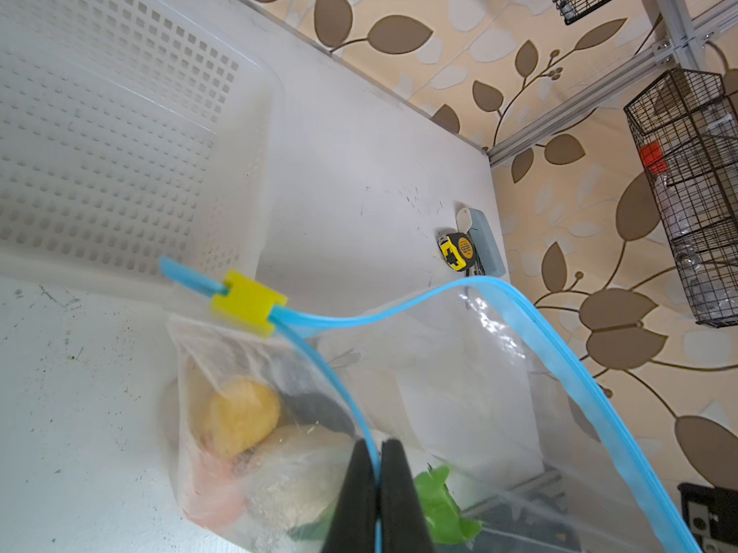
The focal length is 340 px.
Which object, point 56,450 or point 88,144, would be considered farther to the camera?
point 88,144

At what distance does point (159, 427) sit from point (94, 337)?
0.312ft

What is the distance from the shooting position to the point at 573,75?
0.694 meters

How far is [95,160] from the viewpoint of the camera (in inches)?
13.05

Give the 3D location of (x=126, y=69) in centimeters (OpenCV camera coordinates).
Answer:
(-24.9, -20.0, 34.7)

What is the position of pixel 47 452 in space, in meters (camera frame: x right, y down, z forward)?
(-0.250, 0.128, 0.270)

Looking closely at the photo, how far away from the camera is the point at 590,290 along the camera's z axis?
0.703 metres

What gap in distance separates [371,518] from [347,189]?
1.636 ft

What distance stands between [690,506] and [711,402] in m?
0.509

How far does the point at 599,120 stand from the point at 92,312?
94.5cm

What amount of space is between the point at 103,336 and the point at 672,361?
0.840 m

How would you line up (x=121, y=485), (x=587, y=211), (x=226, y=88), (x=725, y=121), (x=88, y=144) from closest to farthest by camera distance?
(x=121, y=485) < (x=88, y=144) < (x=226, y=88) < (x=725, y=121) < (x=587, y=211)

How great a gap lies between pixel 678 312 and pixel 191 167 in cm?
81.0

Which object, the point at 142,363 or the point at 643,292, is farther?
the point at 643,292

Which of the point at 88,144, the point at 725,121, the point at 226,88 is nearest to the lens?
the point at 88,144

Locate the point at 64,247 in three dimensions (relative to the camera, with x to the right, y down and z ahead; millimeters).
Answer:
(-268, -24, 301)

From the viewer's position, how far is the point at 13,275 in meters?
0.282

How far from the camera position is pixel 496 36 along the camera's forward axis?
1.982 feet

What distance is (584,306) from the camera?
71.0 centimetres

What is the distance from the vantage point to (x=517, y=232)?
0.853 meters

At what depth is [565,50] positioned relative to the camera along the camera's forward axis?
25.09 inches

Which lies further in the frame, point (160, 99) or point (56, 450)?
point (160, 99)

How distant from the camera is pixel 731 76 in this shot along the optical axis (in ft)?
1.821
